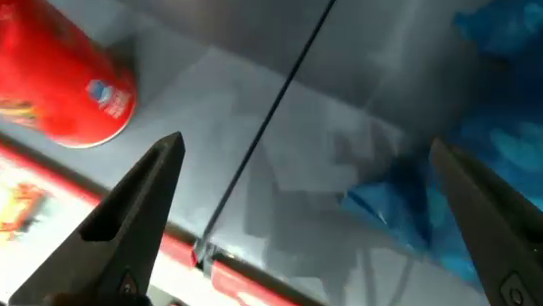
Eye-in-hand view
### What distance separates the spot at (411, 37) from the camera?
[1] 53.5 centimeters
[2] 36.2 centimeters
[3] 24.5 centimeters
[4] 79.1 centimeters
3

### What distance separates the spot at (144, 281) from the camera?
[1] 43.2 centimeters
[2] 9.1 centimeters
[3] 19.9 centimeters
2

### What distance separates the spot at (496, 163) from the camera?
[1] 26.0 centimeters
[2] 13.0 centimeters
2

